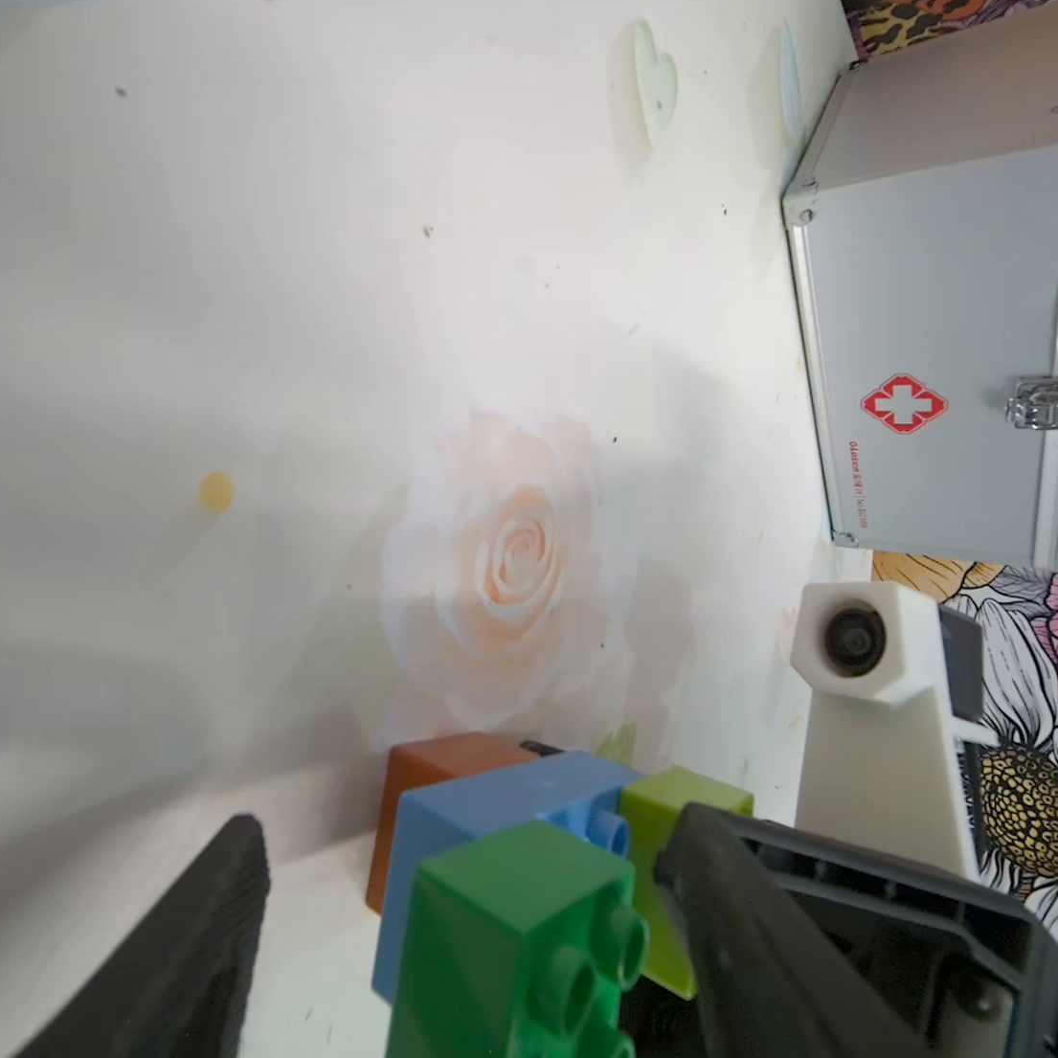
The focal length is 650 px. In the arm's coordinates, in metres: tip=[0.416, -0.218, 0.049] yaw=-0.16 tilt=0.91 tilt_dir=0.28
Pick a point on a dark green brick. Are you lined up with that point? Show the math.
Dark green brick: pixel (515, 926)
Going straight down, the gripper lands at: (308, 751)
Error right in the image ≈ -0.009 m (as if seen from straight overhead; perspective puts the point's pixel right of the landing spot)
Error up in the image ≈ 0.002 m
Image right, in the arm's axes = (cos(yaw), sin(yaw)) = (cos(-0.16), sin(-0.16)) = (0.987, -0.159)
Image up, in the arm's axes = (-sin(yaw), cos(yaw)) = (0.159, 0.987)
Move = error right × image right + error up × image up = -0.009 × (0.987, -0.159) + 0.002 × (0.159, 0.987) = (-0.009, 0.003) m
New position = tip + move = (0.416, -0.218) + (-0.009, 0.003) = (0.407, -0.215) m
Length of the move = √((-0.009)² + 0.003²) = 0.009 m
Lined up (within 0.02 m)? 0.009 < 0.02, so yes
